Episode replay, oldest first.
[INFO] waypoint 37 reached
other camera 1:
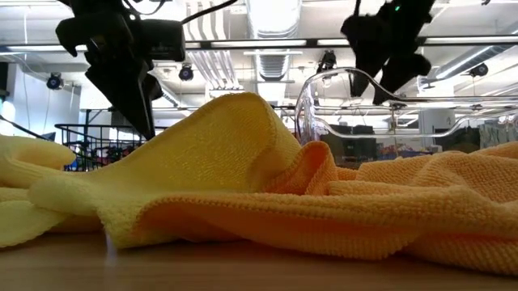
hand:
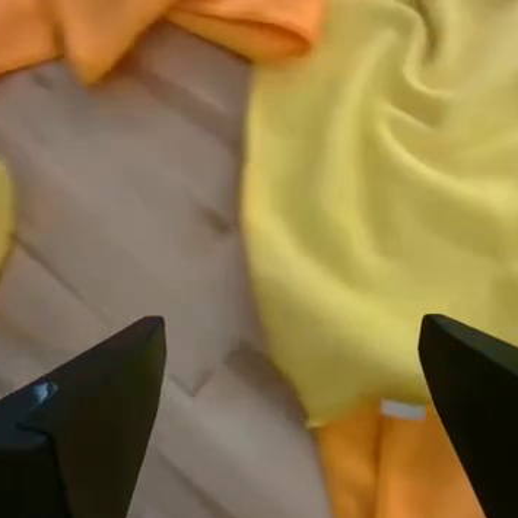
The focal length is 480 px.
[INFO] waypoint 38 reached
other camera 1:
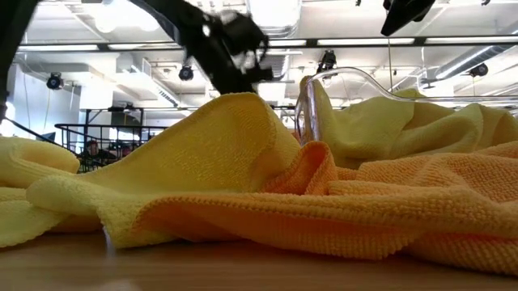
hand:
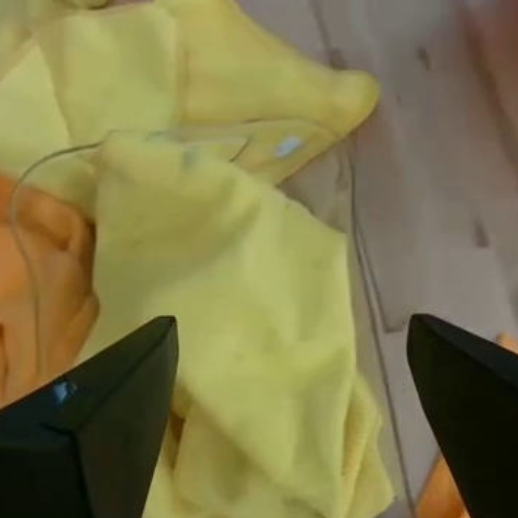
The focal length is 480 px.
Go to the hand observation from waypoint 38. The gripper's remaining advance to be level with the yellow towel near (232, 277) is 10.4 cm.
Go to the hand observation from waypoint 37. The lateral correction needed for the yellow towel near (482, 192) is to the right.
